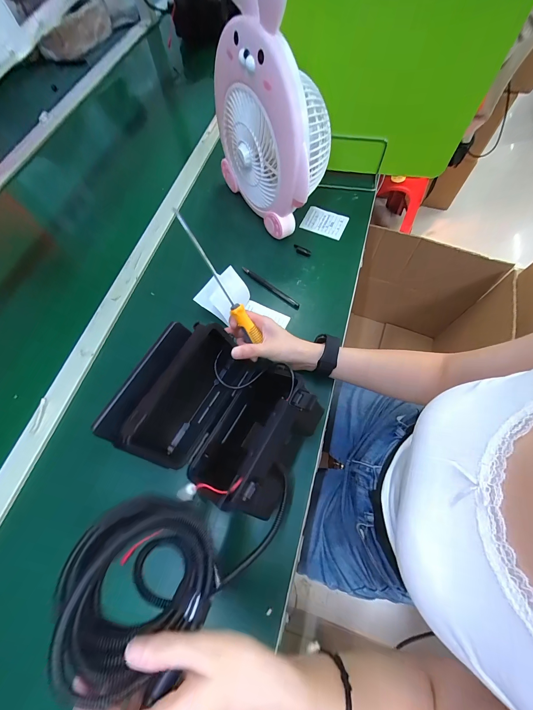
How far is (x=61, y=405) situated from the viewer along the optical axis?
0.47m

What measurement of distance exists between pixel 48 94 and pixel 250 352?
1.03 m

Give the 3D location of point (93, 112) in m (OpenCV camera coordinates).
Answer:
(-0.830, -1.163, 1.379)

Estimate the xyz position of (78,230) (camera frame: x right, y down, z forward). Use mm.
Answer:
(-1334, -879, 2038)

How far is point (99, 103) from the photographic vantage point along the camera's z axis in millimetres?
1328

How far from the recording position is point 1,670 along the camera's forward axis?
0.41m

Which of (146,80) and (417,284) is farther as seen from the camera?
(146,80)

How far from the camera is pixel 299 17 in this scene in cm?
35.0

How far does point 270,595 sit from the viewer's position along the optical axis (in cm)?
36.0

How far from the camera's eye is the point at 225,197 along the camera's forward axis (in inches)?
25.11

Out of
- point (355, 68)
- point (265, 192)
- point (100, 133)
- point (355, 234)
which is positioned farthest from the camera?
point (100, 133)

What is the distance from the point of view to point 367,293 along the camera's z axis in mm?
1127

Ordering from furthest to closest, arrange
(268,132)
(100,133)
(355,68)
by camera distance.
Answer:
(100,133), (268,132), (355,68)

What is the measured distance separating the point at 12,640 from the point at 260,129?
34.05 inches

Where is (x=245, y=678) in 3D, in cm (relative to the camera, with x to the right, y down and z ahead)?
(-1.6, 24.4, 21.7)

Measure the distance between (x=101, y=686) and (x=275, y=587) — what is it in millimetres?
221

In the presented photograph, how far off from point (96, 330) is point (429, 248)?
92.2 cm

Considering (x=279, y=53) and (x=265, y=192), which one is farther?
(x=265, y=192)

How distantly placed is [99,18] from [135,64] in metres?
0.20

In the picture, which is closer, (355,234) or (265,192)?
(265,192)

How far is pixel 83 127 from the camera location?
1.46m

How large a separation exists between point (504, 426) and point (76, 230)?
254.3cm

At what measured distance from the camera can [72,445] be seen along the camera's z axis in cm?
47.0
